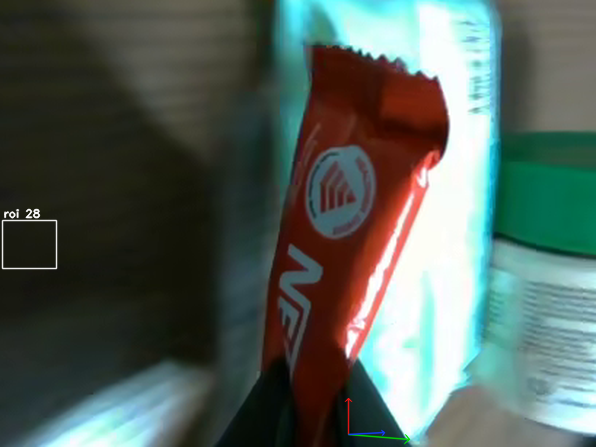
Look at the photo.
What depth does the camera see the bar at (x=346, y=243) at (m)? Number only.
0.075
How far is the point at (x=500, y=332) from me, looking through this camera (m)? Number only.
0.147
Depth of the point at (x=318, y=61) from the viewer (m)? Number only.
0.085
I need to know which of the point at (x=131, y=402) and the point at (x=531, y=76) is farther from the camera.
point at (x=531, y=76)
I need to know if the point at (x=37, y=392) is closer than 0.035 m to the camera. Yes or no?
no
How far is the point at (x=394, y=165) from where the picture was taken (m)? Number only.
0.073
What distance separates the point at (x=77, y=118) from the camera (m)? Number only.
0.075
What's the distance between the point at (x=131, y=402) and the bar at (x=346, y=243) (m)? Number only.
0.054
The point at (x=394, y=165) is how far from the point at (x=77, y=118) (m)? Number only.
0.050
